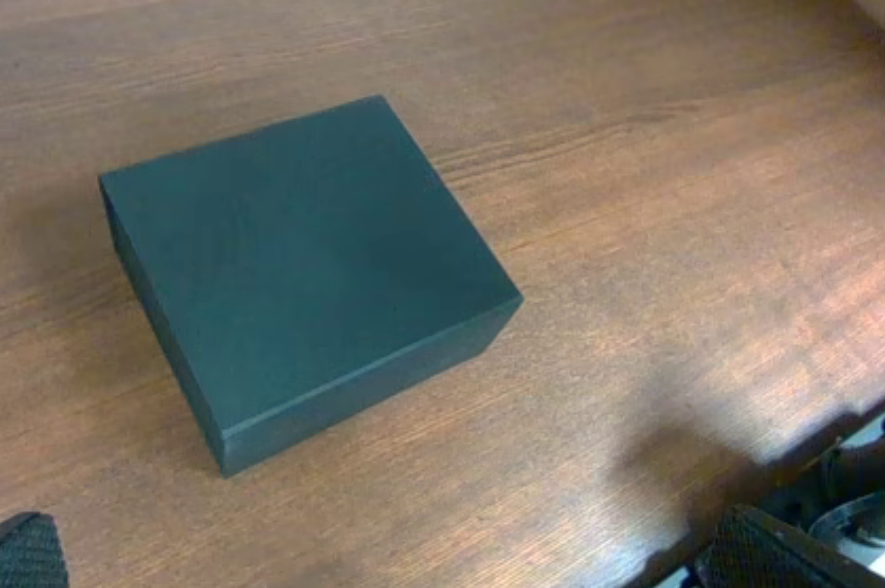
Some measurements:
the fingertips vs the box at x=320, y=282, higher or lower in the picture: Lower.
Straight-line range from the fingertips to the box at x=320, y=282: 31.4 cm.
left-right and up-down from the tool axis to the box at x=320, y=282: 4.2 cm left, 9.4 cm down.
